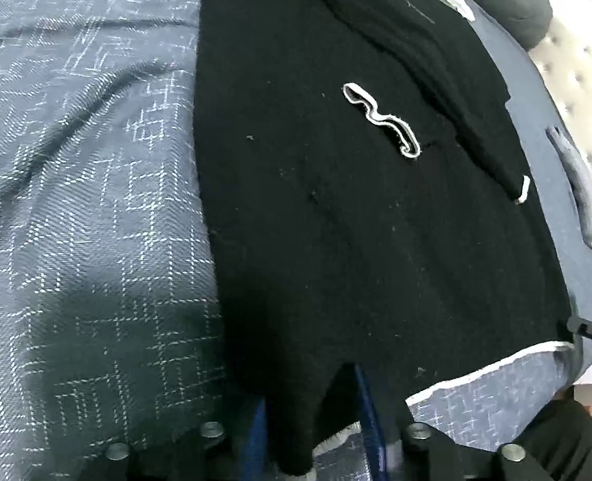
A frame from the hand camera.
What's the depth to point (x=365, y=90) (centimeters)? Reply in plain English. From the viewpoint of this photo, point (x=365, y=90) is 19.9 centimeters away.
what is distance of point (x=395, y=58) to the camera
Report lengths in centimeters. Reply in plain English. Along the camera's viewing axis, point (x=395, y=58) is 23.3 centimeters out.
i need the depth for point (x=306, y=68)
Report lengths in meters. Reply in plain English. In camera coordinates, point (x=306, y=68) has a depth of 0.179 meters.
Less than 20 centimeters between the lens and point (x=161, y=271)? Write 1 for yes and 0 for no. 1
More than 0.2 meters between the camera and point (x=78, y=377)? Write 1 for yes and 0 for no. 0
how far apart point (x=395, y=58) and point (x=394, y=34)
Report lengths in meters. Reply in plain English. Point (x=395, y=58) and point (x=394, y=34) sit about 0.033 meters from each other.
